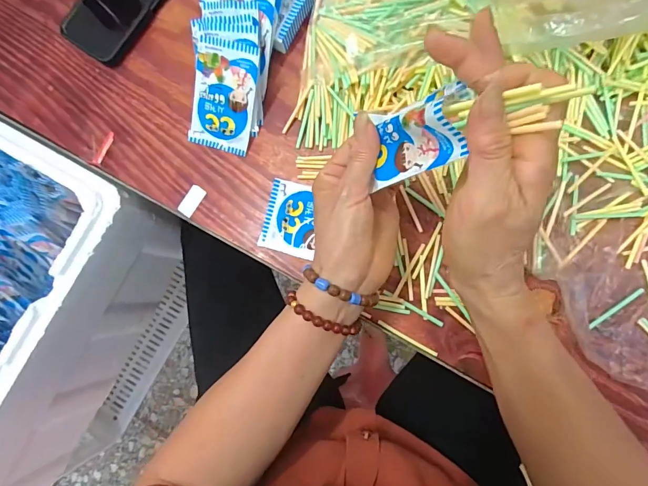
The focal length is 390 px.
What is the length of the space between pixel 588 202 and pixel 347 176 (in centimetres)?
24.4

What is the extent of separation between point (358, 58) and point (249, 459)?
365 millimetres

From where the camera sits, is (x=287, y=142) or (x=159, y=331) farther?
(x=159, y=331)

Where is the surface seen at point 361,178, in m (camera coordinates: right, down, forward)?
(0.027, -0.047, 0.279)

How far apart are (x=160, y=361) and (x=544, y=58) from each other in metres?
1.038

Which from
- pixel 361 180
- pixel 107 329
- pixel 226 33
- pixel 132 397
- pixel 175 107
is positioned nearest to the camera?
pixel 361 180

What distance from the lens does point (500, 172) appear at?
0.657ft

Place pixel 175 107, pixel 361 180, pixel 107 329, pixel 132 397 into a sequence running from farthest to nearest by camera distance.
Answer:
pixel 132 397 > pixel 107 329 > pixel 175 107 > pixel 361 180

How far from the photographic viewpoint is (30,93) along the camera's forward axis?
1.440 ft

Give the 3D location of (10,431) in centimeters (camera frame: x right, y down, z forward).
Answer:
(-33.9, 20.4, 41.8)

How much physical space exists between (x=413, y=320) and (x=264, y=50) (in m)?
0.305

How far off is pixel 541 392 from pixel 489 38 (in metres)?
0.217

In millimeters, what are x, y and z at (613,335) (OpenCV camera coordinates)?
(256, 82, 343)

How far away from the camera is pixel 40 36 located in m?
0.455

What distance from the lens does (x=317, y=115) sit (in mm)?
398

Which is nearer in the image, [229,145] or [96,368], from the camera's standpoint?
[229,145]

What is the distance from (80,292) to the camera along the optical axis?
0.416m

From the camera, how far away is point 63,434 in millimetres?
523

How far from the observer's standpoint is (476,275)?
0.227m

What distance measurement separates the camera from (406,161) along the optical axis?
263mm

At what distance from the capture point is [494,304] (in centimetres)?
23.3

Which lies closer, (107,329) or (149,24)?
(149,24)

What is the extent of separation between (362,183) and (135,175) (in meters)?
0.272
